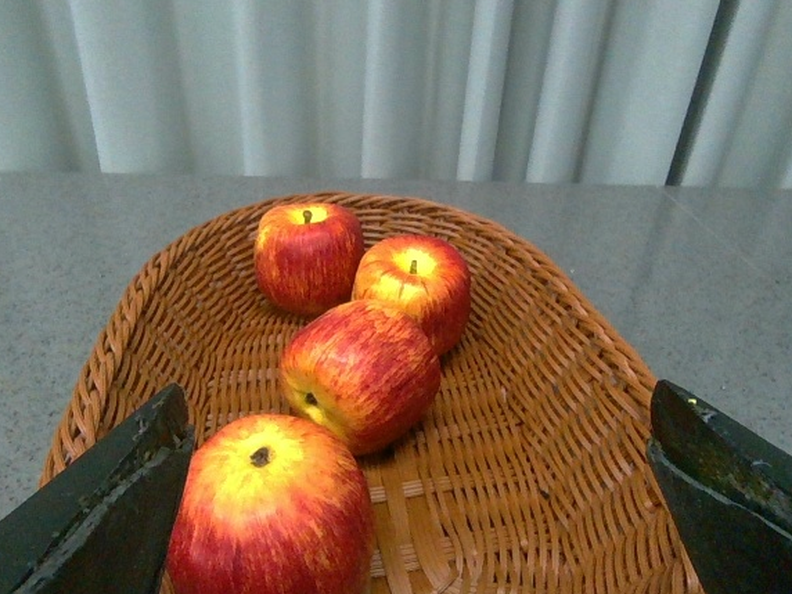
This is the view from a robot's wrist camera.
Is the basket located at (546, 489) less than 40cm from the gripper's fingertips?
Yes.

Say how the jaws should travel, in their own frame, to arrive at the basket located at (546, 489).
Right 7.5cm; down 13.8cm; forward 8.8cm.

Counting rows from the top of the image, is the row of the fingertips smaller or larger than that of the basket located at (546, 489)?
Smaller.

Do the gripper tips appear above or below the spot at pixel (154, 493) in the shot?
Above.

